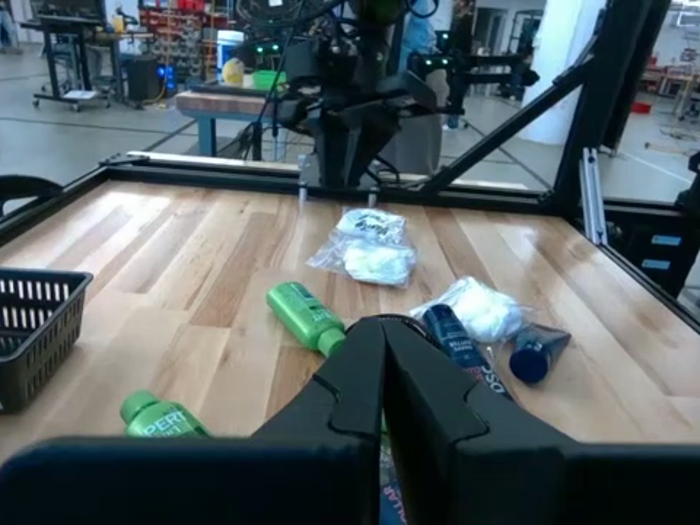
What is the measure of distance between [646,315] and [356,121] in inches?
14.15

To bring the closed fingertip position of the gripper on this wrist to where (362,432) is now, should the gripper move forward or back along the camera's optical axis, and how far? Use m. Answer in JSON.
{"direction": "back", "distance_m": 0.050}

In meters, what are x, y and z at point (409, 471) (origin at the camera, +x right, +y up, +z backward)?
(0.010, -0.035, -0.079)

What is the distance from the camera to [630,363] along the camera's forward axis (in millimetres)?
416

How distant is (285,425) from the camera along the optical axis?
61mm

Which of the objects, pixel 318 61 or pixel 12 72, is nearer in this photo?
pixel 318 61

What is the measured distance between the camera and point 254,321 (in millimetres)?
420

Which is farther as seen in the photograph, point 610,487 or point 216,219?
point 216,219

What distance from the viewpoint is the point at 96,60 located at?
168.40 inches

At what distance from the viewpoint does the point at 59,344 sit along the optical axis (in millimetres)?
329

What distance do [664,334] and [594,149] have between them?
13.78 inches

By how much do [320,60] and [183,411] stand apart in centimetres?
33.5

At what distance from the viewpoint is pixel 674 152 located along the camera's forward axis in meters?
3.389

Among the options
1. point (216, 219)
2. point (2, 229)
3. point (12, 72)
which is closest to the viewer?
point (2, 229)

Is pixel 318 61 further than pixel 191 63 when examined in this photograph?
No

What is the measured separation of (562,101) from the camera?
0.752 meters

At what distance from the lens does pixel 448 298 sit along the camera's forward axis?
1.500 ft

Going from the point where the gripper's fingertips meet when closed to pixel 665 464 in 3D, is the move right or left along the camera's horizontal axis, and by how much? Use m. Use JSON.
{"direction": "right", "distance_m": 0.017}

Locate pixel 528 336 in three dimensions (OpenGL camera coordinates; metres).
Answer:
(0.151, -0.062, -0.403)

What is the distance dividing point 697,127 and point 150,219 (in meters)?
4.376

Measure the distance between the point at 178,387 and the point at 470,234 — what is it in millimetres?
455

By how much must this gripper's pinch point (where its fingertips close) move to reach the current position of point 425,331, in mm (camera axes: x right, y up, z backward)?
(56, -38, -291)

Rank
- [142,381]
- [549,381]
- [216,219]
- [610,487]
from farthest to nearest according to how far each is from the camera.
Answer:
1. [216,219]
2. [549,381]
3. [142,381]
4. [610,487]

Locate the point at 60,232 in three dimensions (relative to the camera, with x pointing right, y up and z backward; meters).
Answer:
(-0.344, 0.036, -0.548)

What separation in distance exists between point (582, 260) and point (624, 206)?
0.238m

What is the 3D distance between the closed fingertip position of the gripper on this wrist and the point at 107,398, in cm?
28.1

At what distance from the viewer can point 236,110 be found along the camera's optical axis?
5.458ft
